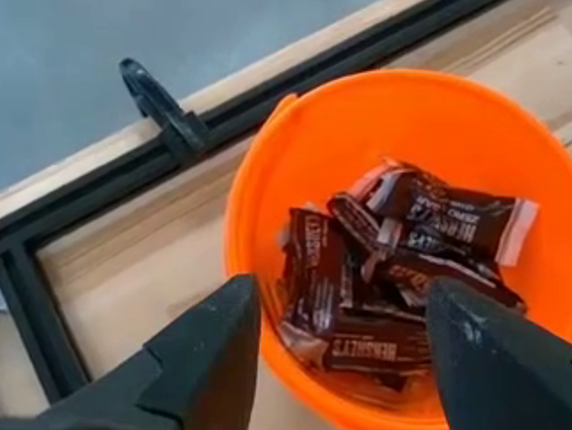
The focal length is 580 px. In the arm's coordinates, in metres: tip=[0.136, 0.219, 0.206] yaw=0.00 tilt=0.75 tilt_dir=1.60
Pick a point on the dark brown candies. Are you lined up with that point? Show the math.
Dark brown candies: pixel (391, 272)
Where the gripper would land if lowered vertically: (330, 391)
Error right in the image ≈ 0.027 m
Error up in the image ≈ 0.047 m
Image right, in the arm's axes = (cos(yaw), sin(yaw)) = (cos(0.00), sin(0.00)) = (1.000, 0.000)
Image up, in the arm's axes = (-sin(yaw), cos(yaw)) = (0.000, 1.000)
Move = error right × image right + error up × image up = 0.027 × (1.000, 0.000) + 0.047 × (0.000, 1.000) = (0.027, 0.047) m
New position = tip + move = (0.136, 0.219) + (0.027, 0.047) = (0.163, 0.266) m
Distance to move = √(0.027² + 0.047²) = 0.054 m
Lined up (within 0.02 m)? 0.054 ≥ 0.02, so no
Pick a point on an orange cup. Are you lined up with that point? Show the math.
Orange cup: pixel (560, 238)
Where the gripper would land if lowered vertically: (330, 391)
Error right in the image ≈ 0.098 m
Error up in the image ≈ 0.056 m
Image right, in the arm's axes = (cos(yaw), sin(yaw)) = (cos(0.00), sin(0.00)) = (1.000, 0.000)
Image up, in the arm's axes = (-sin(yaw), cos(yaw)) = (0.000, 1.000)
Move = error right × image right + error up × image up = 0.098 × (1.000, 0.000) + 0.056 × (0.000, 1.000) = (0.098, 0.056) m
New position = tip + move = (0.136, 0.219) + (0.098, 0.056) = (0.234, 0.275) m
Distance to move = √(0.098² + 0.056²) = 0.113 m
Lined up (within 0.02 m)? 0.113 ≥ 0.02, so no
